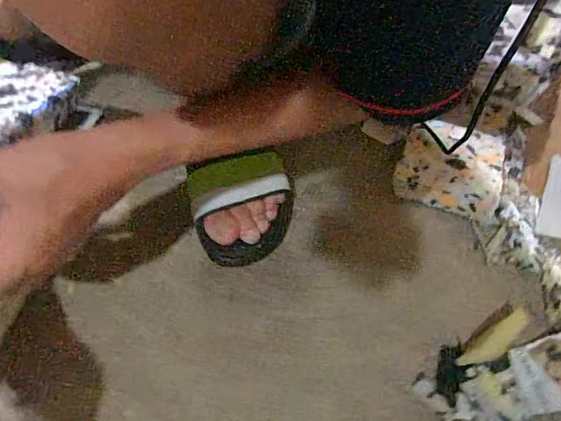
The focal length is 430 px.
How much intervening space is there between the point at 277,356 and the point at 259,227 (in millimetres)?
128

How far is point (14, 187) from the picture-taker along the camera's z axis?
0.238 metres

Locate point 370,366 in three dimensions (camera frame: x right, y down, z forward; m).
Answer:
(0.077, 0.133, 0.364)

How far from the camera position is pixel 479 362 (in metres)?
0.357

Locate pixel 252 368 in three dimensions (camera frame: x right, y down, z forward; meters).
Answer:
(-0.024, 0.132, 0.357)

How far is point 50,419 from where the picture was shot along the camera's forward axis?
12.66 inches

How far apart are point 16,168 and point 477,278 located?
0.405 m

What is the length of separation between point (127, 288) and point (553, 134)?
1.598ft

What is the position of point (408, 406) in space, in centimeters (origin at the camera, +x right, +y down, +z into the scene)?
(10.0, 15.3, 33.3)

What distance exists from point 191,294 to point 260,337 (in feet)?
0.254

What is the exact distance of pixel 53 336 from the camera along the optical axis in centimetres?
36.6

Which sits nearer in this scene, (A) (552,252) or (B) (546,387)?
(B) (546,387)

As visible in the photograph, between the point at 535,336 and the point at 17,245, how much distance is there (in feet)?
1.324

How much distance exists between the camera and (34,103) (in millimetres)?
389

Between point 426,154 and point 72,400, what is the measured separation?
16.91 inches

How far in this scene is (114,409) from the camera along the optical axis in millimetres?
330

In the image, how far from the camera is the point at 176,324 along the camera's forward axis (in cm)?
38.2

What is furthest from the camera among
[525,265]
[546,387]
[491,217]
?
[491,217]

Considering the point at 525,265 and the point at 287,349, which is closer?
the point at 287,349

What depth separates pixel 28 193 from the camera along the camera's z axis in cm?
24.1

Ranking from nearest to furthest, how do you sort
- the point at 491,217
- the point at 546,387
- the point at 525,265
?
the point at 546,387 < the point at 525,265 < the point at 491,217

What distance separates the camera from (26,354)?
13.90 inches

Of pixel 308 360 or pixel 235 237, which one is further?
pixel 235 237
